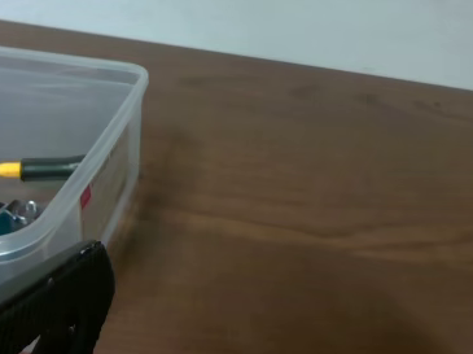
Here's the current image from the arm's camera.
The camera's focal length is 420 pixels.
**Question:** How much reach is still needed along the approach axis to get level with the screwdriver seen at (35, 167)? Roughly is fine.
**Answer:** 20 centimeters

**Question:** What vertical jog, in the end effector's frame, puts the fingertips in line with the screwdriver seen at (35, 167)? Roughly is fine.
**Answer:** 9 centimeters down

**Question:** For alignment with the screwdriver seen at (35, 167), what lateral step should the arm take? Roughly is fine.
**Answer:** 20 centimeters to the left

